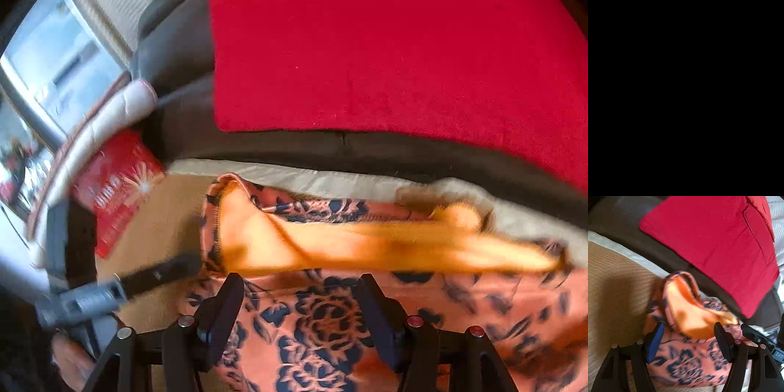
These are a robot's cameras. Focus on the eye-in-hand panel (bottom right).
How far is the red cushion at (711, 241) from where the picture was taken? 10.7 inches
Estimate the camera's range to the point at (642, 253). 9.1 inches
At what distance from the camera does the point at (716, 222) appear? 9.4 inches
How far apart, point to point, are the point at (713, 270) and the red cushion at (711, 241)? 4.3 inches
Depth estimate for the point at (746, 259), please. 13.6 inches
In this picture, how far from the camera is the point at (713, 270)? 13.0 inches
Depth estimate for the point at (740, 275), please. 14.9 inches
